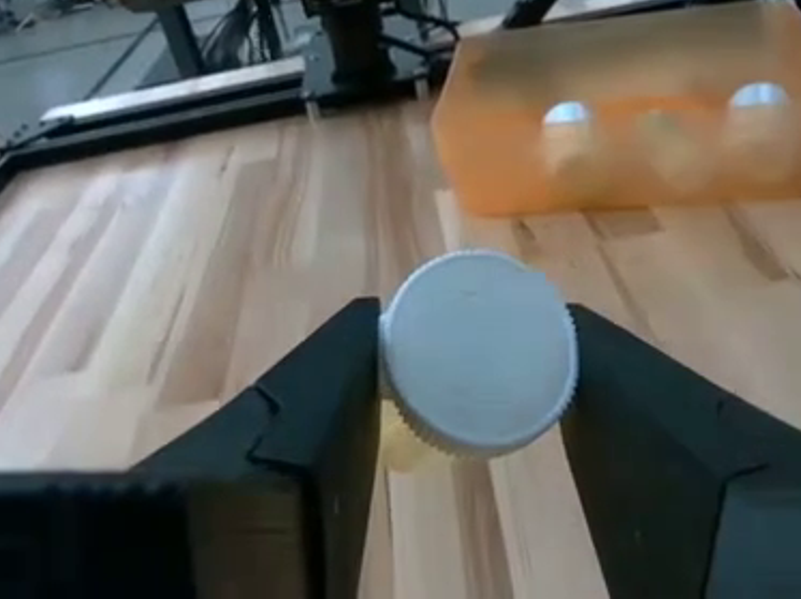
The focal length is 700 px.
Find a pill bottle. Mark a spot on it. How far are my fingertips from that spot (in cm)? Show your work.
Where the fingertips would meet: at (477, 340), depth ≈ 11.0 cm
Pill bottle: at (477, 353), depth ≈ 9.2 cm
Forward = object depth - fingertip depth = 9.2 - 11.0 = -1.8 cm
Right of the fingertips ≈ -0.2 cm
Down from the fingertips ≈ -0.1 cm
Straight-line distance = √(forward² + right² + down²) = √((-1.8)² + (-0.2)² + (-0.1)²) = 1.8 cm
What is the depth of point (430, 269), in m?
0.097
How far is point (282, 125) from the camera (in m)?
0.677
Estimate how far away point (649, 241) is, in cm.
41.4
